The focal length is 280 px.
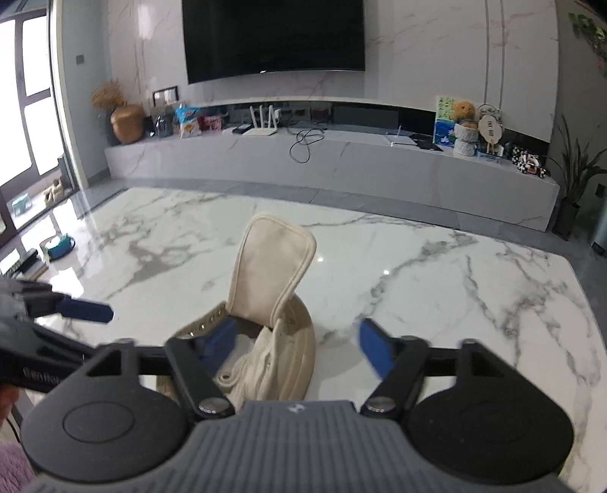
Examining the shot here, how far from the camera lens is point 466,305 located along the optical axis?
1.107 ft

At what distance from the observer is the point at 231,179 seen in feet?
5.812

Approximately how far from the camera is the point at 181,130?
1.771m

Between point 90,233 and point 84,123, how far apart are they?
2323mm

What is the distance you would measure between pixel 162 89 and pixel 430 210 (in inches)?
85.00

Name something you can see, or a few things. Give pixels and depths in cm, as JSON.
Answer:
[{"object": "long low marble shelf", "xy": [341, 162], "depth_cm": 147.8}, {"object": "dark wall screen", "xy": [273, 38], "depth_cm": 129.4}, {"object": "teal tape roll", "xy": [58, 247], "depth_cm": 46.3}]

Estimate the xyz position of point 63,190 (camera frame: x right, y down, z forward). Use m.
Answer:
(-2.432, -0.676, 2.131)

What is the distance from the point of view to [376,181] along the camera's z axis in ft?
4.827

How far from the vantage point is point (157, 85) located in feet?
5.911

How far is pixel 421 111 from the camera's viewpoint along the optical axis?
1415 mm

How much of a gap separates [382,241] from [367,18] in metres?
1.500

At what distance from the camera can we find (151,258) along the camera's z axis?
45.6 cm

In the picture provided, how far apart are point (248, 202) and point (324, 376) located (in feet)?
1.416

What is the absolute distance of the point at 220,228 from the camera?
52.6 centimetres

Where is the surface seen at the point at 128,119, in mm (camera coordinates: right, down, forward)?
(-1407, -1127, 1845)

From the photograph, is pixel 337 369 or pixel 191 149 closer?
pixel 337 369

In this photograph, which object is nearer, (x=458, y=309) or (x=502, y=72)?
(x=458, y=309)
